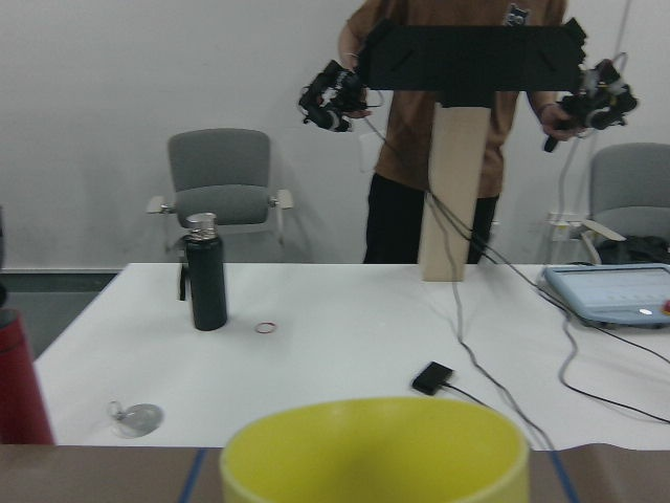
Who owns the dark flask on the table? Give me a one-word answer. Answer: Unknown
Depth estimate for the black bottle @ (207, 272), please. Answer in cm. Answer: 82.9
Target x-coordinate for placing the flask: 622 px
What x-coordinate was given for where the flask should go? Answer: The given x-coordinate is 622 px.
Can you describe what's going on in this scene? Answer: A person in a brown top stands behind a white table, holding a device in each hand on either side of a post with a black crossbar. Cables run across the table, which also holds a dark flask and a few small items, and there are grey chairs near the wall. A large yellow rounded object fills the bottom of the view.
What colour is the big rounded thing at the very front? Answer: It's yellow.
